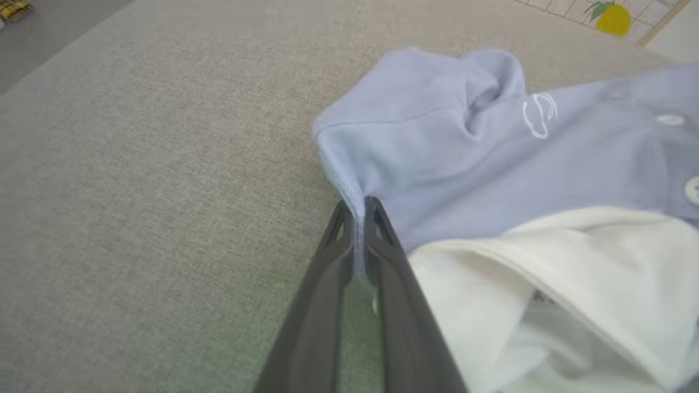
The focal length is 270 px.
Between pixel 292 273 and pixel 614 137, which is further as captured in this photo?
pixel 614 137

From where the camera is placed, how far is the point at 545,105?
0.158 metres

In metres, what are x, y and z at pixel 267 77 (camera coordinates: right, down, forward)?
(-0.053, -0.071, 0.173)

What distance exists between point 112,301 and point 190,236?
4.1cm

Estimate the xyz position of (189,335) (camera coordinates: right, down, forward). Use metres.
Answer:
(-0.066, 0.062, 0.108)

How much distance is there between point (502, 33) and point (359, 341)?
0.254 m

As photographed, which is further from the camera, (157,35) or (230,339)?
(157,35)

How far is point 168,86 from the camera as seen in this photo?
0.549 feet

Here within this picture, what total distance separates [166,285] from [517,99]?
203 millimetres

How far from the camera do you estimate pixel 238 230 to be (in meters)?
0.127

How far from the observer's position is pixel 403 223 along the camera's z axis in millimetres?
121

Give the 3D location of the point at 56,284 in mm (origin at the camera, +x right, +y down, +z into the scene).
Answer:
(-133, 45, 113)

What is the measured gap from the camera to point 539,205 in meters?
0.125

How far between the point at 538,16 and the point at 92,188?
37.6 cm

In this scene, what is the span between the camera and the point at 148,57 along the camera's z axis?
0.183 meters

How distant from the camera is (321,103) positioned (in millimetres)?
164

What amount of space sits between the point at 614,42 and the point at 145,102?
39.0 centimetres

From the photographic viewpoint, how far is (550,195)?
13.0 cm

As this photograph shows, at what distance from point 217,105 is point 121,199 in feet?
0.238

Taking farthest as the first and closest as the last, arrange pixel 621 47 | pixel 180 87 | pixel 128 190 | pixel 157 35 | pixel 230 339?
pixel 621 47
pixel 157 35
pixel 180 87
pixel 128 190
pixel 230 339

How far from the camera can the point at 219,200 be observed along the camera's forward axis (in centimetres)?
13.2

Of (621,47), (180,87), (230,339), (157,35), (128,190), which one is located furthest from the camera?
(621,47)
